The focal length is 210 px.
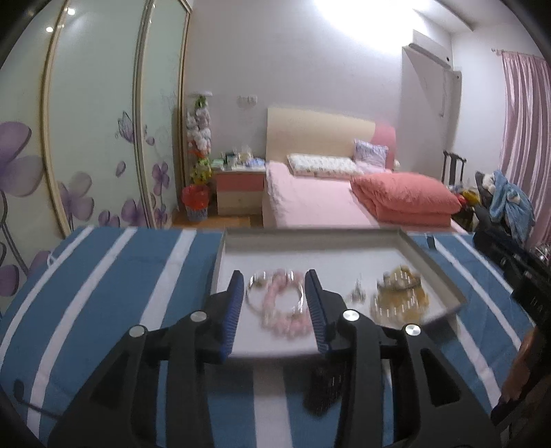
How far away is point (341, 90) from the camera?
5.917 feet

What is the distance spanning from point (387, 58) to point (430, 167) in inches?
61.30

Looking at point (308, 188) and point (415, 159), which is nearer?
point (308, 188)

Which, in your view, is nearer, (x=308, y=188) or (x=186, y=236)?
(x=186, y=236)

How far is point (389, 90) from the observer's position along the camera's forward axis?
1.79 meters

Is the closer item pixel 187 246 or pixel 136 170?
pixel 187 246

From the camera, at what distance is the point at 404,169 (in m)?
2.25

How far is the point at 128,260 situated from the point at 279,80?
208.3 cm

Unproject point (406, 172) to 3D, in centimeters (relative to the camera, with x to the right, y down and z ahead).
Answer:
(167.4, -66.8, 226.7)

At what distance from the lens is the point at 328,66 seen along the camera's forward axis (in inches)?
65.67

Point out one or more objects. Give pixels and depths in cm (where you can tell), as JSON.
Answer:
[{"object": "shallow grey tray", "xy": [434, 265], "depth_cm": 26.3}, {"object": "blue-and-white striped cloth", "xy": [114, 275], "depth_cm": 23.9}, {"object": "pink bead bracelet", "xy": [281, 308]}, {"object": "silver bangle", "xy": [256, 279]}]

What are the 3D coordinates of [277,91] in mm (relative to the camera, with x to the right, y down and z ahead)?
(25, -1303, 1779)

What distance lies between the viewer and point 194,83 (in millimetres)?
1643

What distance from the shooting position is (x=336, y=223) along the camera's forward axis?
42.89 inches

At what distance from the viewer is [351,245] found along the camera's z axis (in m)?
0.34

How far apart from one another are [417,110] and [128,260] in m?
2.97

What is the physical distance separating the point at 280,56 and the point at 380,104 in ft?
3.94

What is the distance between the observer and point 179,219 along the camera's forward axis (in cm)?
186.5
